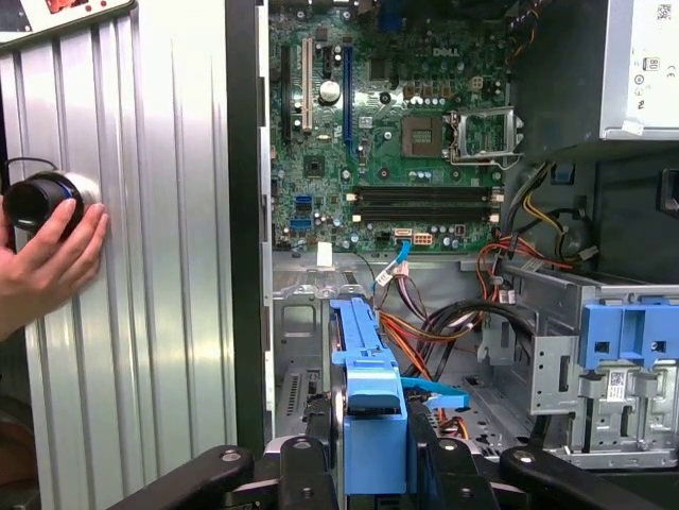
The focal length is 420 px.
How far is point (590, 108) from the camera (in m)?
0.304
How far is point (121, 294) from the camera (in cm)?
45.0
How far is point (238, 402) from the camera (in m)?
0.287
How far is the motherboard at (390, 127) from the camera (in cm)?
41.4
